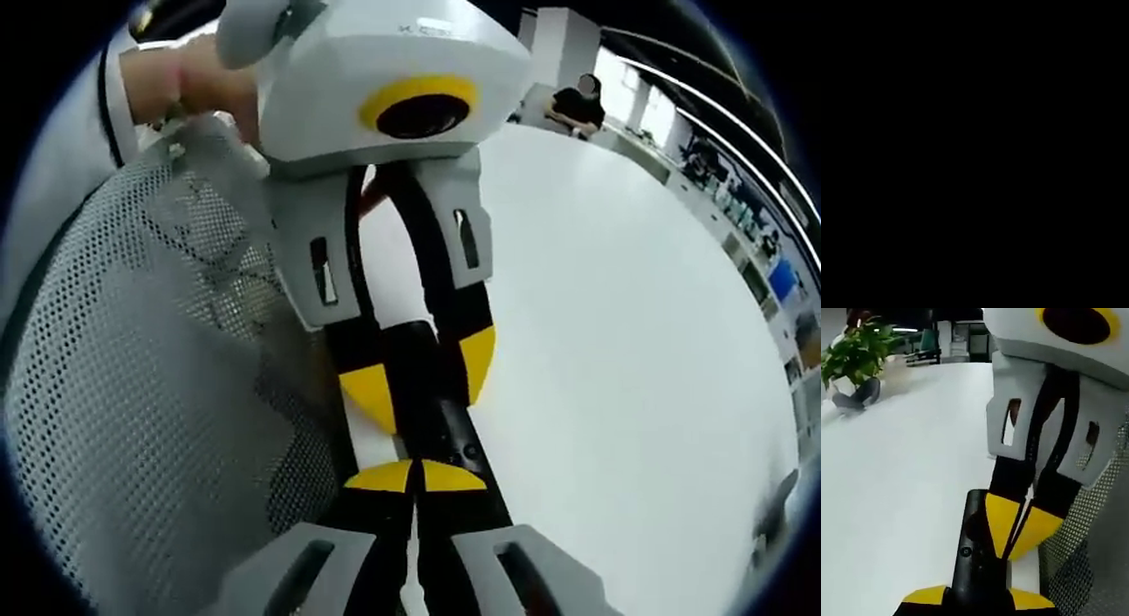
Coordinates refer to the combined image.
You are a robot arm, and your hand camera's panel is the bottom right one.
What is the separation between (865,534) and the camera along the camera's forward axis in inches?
6.09

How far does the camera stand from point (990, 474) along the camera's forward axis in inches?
8.81

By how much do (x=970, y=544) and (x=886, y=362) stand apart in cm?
60.4

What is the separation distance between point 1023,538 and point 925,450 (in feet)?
0.66

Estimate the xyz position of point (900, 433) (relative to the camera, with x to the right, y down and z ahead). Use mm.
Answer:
(-137, -58, 324)

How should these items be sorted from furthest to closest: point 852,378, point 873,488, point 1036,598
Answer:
point 852,378 → point 873,488 → point 1036,598

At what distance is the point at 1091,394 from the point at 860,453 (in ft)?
1.07

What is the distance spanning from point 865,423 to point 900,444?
0.19 m

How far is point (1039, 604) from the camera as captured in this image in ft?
0.23

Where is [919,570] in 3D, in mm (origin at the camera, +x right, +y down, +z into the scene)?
(-48, 88, 128)

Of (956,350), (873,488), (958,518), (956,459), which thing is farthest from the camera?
(956,350)

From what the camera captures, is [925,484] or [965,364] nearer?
[925,484]

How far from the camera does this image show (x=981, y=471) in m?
0.23

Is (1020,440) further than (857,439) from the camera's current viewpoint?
No

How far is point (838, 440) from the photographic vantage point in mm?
338

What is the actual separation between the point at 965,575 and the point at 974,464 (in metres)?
0.15

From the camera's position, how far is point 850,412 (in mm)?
453

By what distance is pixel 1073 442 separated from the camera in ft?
0.31

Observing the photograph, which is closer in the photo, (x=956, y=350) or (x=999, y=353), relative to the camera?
(x=999, y=353)

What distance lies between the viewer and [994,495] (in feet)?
0.38

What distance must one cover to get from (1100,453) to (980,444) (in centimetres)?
20.2

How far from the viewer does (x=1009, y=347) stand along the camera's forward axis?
0.276ft

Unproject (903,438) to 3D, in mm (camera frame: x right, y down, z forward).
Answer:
(-125, -45, 307)
